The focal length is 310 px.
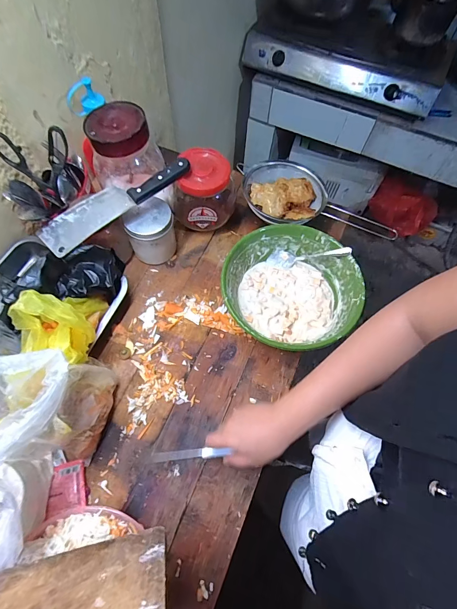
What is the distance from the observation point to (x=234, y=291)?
1.923ft

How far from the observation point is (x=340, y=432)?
0.379 meters

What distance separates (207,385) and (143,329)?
0.518 feet

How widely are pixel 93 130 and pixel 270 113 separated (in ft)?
3.266

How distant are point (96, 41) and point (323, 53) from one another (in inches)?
33.20

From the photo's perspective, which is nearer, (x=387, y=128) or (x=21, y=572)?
(x=21, y=572)

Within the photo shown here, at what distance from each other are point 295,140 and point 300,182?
0.854 metres

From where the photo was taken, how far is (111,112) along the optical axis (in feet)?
1.719

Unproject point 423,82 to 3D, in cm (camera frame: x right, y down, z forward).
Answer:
(67.2, -76.5, 108.3)

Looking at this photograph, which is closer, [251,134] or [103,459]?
[103,459]

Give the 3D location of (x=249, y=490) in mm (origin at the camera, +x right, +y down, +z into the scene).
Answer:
(31, 282, 478)

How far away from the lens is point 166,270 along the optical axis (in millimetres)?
636

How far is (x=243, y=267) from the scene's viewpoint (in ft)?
1.986

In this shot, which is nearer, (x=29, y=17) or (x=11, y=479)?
(x=11, y=479)

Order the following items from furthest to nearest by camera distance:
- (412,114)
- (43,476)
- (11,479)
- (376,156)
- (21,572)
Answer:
1. (376,156)
2. (412,114)
3. (43,476)
4. (11,479)
5. (21,572)

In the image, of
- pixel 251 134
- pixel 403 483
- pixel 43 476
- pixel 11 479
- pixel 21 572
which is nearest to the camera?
pixel 403 483

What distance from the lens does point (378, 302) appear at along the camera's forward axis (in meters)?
1.481

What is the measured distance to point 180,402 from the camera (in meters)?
0.532

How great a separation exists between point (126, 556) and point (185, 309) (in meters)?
0.371

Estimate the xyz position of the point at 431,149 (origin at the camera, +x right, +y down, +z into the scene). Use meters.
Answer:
(0.748, -0.570, 1.156)

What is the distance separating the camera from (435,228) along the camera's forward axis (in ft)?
4.995

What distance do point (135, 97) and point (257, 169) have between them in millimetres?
359

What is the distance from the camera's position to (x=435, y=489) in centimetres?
18.2
